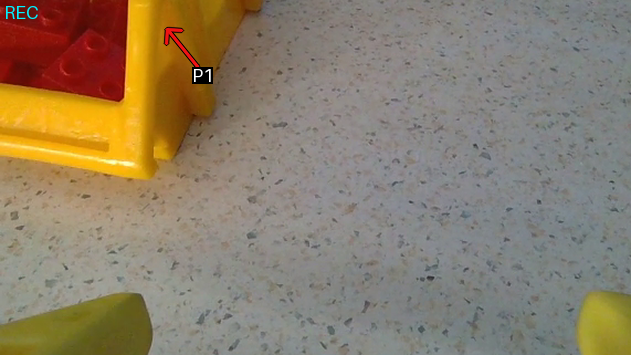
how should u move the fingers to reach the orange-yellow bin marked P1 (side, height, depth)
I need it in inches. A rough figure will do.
left by 3 inches / up by 2 inches / forward by 4 inches
